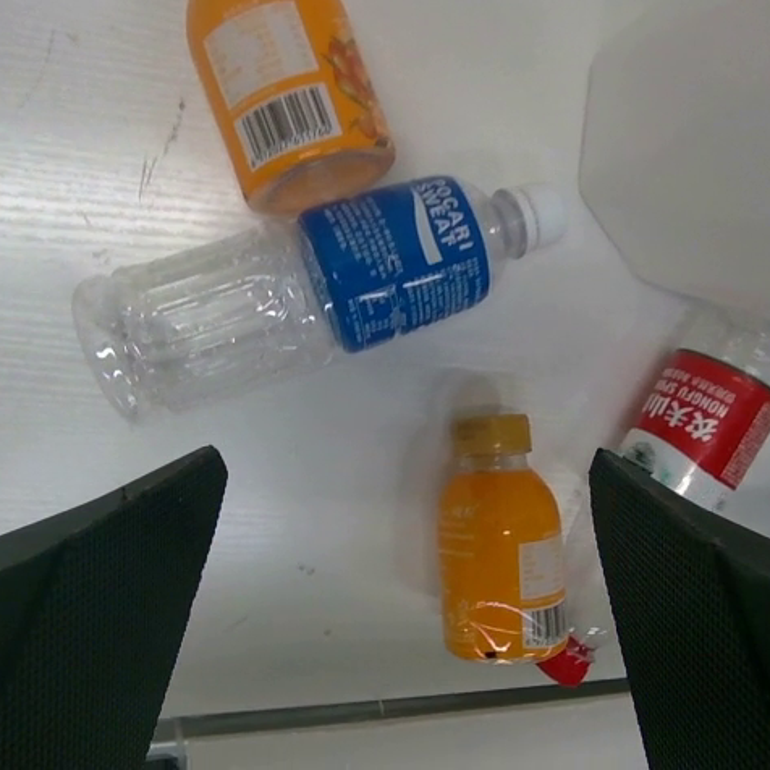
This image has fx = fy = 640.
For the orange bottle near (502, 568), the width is 5.9 centimeters.
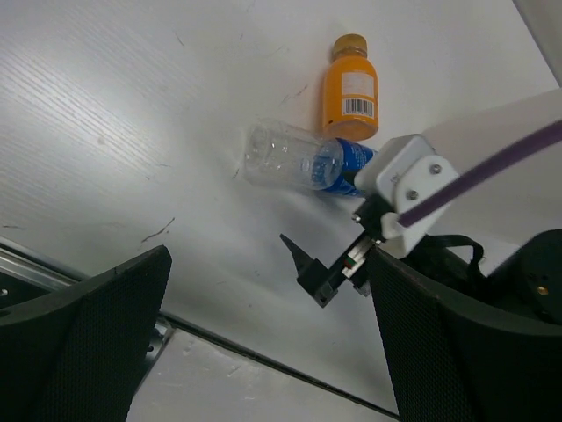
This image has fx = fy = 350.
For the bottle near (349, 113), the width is 5.9 centimeters.
